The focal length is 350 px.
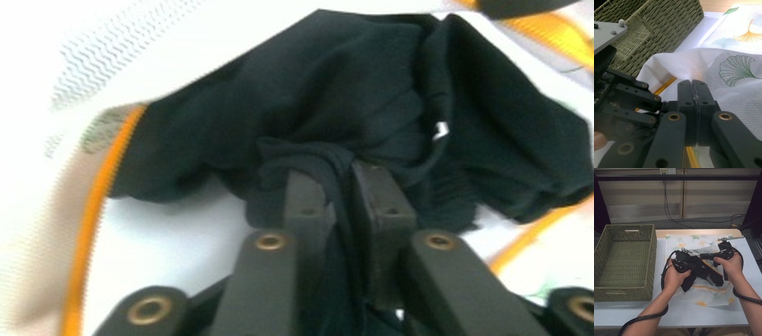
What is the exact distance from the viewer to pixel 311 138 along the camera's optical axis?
105mm

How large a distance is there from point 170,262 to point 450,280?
4.75 inches

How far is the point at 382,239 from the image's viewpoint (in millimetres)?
75

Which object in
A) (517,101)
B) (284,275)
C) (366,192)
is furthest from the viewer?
(517,101)

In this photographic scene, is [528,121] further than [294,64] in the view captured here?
Yes

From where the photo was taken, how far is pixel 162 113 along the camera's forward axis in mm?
120

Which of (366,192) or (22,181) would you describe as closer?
(366,192)

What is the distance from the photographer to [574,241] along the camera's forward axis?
20.0cm

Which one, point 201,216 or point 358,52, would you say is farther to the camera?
point 201,216

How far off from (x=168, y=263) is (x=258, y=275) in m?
0.099

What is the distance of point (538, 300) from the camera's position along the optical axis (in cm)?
17.6

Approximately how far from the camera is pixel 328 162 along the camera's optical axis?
0.095 metres

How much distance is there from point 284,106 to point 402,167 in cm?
4.3

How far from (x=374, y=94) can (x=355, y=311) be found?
0.062 m

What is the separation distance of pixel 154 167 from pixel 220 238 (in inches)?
1.84

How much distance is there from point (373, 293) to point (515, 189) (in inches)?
4.47

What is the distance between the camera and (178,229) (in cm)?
15.3

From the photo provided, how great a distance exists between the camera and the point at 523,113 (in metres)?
0.139

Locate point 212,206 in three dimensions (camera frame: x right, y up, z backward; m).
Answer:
(-0.039, -0.018, -0.159)

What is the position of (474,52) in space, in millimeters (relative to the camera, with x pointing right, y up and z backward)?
(74, 48, -142)

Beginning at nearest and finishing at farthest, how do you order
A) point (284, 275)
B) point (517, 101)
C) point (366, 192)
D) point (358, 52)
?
point (284, 275), point (366, 192), point (358, 52), point (517, 101)

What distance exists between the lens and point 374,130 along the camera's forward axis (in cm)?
10.2

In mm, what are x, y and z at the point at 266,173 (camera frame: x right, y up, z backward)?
(-8, -2, -98)
